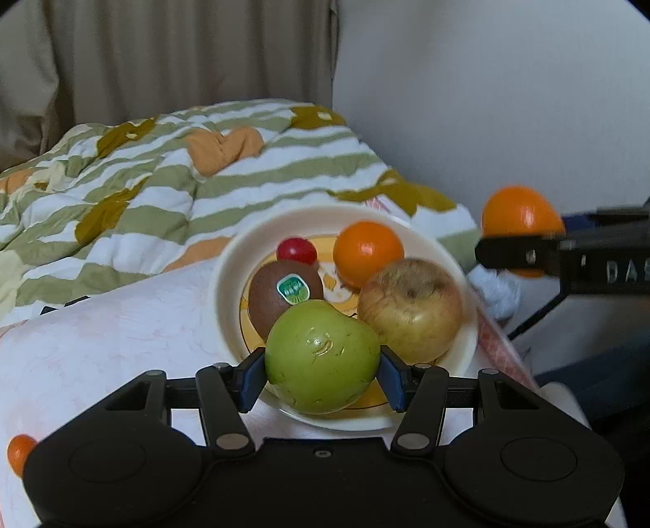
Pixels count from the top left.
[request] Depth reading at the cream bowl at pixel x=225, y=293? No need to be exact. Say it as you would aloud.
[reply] twenty-one centimetres
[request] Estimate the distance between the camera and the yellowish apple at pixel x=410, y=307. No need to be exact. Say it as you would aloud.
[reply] eighteen centimetres
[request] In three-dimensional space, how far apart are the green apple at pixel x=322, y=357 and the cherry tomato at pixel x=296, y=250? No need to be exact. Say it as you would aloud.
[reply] fourteen centimetres
